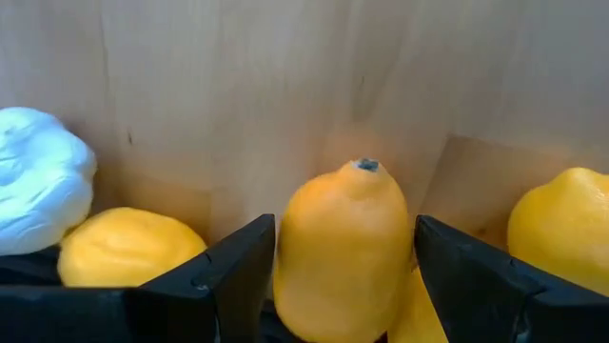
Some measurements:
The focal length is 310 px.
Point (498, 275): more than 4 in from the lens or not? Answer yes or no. No.
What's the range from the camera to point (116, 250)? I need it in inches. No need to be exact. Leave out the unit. 5
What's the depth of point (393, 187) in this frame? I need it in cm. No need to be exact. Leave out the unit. 11
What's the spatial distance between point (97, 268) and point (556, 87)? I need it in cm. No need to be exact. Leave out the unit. 19
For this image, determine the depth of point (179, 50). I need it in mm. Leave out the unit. 128
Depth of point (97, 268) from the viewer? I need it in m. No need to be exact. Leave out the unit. 0.12
